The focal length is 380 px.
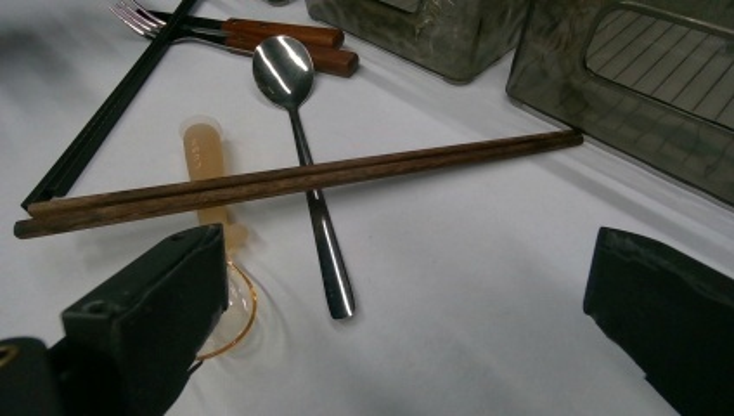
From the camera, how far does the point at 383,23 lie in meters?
0.23

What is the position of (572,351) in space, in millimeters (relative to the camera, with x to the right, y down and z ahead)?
(70, 48, 127)

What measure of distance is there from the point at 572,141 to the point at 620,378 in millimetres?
109

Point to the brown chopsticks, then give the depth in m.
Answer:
[303,182], 0.162 m

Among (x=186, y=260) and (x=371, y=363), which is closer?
(x=186, y=260)

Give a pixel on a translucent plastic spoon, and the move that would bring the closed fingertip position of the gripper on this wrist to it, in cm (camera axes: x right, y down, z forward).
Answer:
(203,151), offset (-8.9, -3.4, 7.2)

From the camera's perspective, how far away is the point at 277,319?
14.2 centimetres

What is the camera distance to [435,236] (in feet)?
0.52

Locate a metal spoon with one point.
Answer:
(303, 156)

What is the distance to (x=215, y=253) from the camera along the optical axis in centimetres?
7.8

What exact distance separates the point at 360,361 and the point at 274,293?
0.04 metres

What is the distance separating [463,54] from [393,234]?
0.12 meters

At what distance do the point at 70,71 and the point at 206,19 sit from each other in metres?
0.10

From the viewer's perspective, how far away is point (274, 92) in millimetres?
218

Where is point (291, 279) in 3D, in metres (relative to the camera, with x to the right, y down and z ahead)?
(-0.030, 0.029, 0.151)

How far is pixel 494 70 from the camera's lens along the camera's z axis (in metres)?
0.23

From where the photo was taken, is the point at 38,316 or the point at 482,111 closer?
the point at 38,316

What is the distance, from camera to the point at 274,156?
194mm

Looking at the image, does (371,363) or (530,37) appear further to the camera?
(530,37)

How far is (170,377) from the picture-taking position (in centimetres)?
6.5
